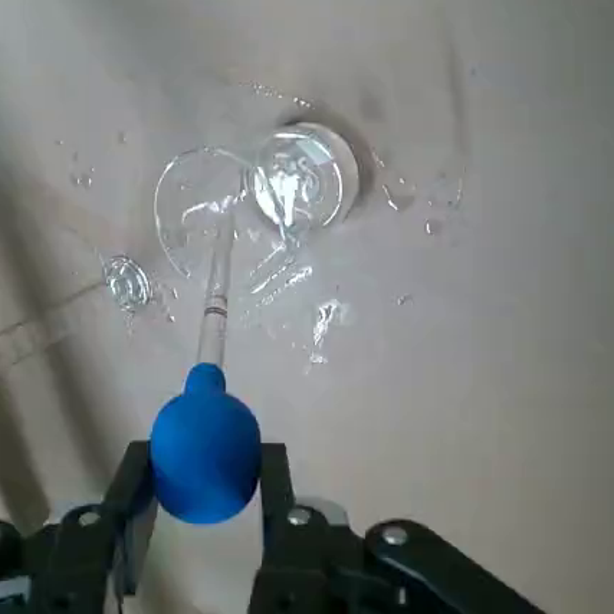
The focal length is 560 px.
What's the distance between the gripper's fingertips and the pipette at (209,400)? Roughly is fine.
2 centimetres
